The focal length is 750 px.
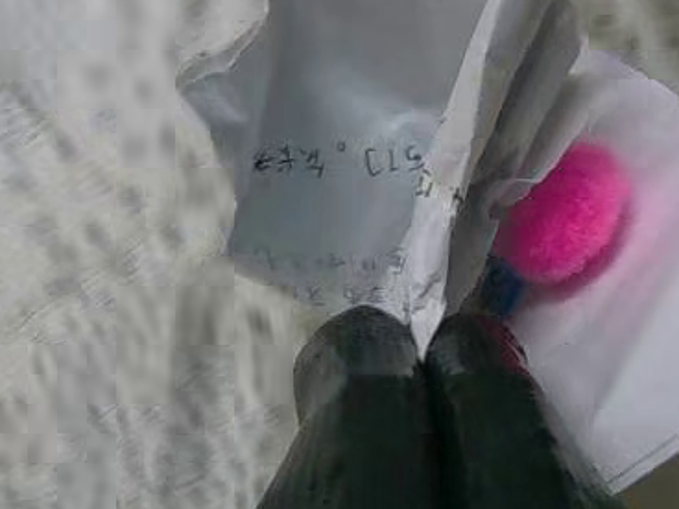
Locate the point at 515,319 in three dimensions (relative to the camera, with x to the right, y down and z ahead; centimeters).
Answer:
(3.0, 1.1, 12.5)

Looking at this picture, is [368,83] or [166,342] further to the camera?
[166,342]

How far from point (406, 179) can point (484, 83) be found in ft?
0.07

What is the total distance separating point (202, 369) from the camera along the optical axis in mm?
166

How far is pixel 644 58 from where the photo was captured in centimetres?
22.1

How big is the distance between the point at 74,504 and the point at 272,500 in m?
0.10

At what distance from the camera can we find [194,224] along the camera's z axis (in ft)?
0.62

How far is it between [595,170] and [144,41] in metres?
0.15

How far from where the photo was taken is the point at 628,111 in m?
0.12

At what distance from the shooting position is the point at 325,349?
88 millimetres

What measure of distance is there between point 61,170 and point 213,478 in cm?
9.5

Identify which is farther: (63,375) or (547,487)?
(63,375)

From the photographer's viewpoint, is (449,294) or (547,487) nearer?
(547,487)

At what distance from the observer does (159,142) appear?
0.669ft

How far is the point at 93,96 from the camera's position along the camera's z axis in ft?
0.70

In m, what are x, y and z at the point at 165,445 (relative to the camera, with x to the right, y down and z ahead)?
(-0.037, 0.040, 0.156)

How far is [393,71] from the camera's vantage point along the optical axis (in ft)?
0.38
